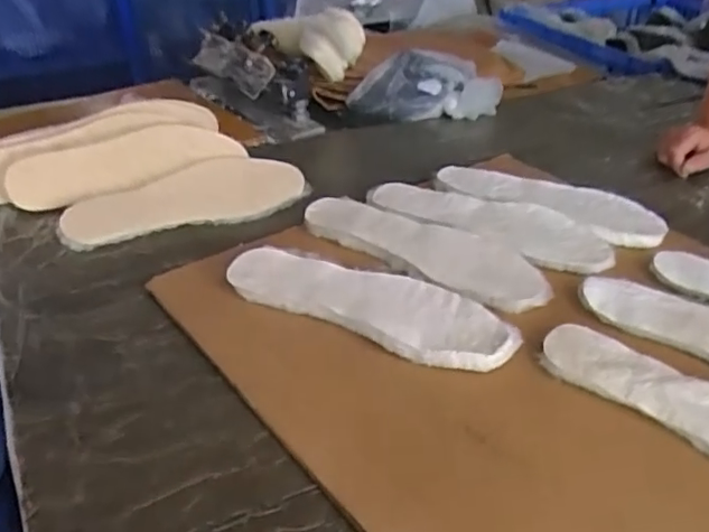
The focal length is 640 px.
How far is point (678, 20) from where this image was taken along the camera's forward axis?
1.596 metres

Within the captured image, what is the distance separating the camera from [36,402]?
516 mm

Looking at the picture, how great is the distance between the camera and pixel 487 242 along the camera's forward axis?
68.9cm

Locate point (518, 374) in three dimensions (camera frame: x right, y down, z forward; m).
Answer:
(0.141, 0.094, 0.548)

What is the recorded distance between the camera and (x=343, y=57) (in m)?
0.979

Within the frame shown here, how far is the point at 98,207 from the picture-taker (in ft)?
2.395

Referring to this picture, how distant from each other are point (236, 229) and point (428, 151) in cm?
38.3

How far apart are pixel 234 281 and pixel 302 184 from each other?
217 mm

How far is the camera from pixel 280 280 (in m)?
0.616

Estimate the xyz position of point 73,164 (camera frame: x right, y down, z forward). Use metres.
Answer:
(-0.327, -0.119, 0.747)

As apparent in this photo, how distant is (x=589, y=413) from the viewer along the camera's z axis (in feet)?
1.684

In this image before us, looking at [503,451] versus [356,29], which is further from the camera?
[356,29]

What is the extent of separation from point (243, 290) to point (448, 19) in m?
1.283

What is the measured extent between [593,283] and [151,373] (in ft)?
1.405

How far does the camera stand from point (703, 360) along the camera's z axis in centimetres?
56.1

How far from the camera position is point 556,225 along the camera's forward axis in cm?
71.2

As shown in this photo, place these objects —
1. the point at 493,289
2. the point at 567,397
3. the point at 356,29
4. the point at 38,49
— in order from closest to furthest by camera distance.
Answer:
the point at 567,397
the point at 493,289
the point at 356,29
the point at 38,49

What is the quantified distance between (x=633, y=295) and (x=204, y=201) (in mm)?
481

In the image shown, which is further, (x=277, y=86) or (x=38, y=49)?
(x=38, y=49)

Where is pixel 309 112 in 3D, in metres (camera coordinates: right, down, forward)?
(-0.072, -0.248, 1.029)

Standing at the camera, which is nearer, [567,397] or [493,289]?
[567,397]

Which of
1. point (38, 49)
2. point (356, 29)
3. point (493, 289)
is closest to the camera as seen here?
point (493, 289)

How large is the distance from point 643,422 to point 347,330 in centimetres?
25.8
